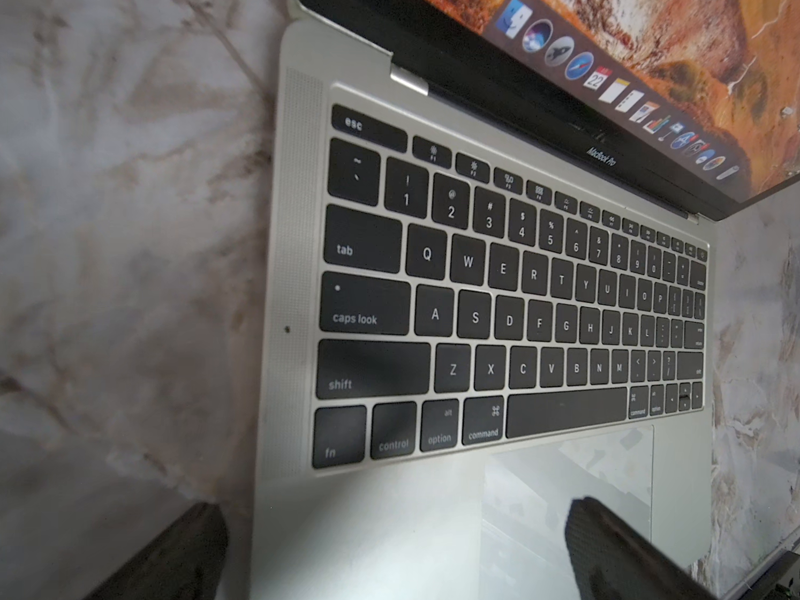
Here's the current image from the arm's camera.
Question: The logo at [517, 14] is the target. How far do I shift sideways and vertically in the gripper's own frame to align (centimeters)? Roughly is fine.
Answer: Right 4cm / up 11cm.

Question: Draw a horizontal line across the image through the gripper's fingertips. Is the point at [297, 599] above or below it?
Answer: Below.

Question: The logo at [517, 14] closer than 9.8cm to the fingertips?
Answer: Nope.

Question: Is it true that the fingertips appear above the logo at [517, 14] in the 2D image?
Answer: Nope.

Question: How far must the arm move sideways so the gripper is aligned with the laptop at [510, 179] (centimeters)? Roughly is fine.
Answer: Right 4cm.

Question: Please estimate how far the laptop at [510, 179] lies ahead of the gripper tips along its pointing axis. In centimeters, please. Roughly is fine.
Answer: 9cm.

